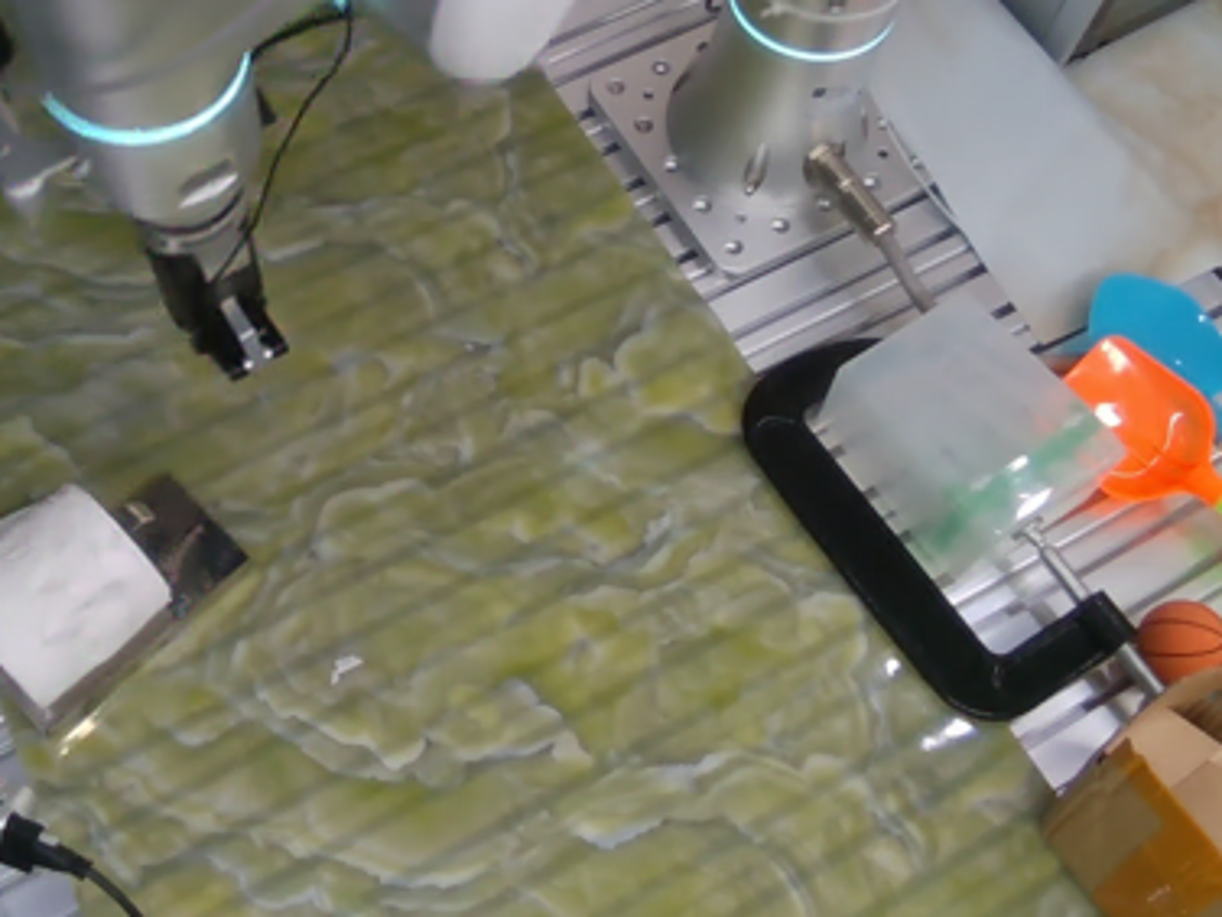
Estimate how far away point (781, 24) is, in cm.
106.4
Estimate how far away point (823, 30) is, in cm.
105.6
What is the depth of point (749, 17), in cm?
108.5
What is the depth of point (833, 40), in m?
1.06
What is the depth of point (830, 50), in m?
1.07
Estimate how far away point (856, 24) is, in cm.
105.2
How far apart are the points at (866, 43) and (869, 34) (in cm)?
1.0
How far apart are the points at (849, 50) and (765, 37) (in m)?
0.06
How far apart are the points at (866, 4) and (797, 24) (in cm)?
4.8
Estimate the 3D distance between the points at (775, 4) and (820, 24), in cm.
3.5
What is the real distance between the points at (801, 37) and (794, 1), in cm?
3.3
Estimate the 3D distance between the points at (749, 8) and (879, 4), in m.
0.09
